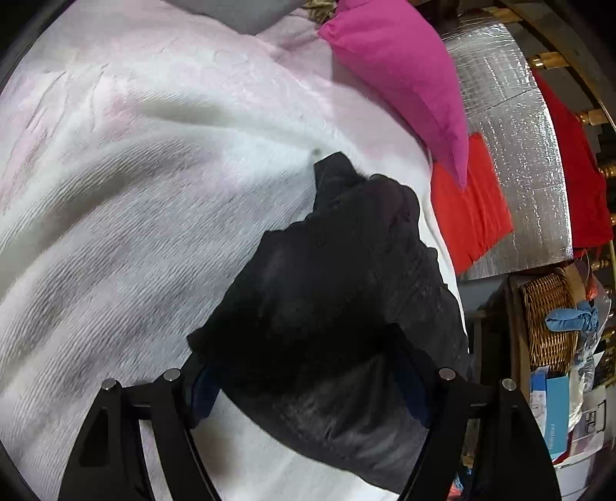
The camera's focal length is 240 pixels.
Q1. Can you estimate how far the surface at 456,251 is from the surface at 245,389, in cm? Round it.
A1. Around 75 centimetres

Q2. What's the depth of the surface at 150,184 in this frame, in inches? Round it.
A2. Around 4 inches

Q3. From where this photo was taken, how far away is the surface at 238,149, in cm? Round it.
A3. Around 14 centimetres

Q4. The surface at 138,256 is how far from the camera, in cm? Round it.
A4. Around 9 centimetres

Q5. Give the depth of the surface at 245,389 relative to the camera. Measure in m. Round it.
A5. Around 0.09 metres

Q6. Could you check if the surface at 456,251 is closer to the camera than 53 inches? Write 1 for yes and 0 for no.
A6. 1

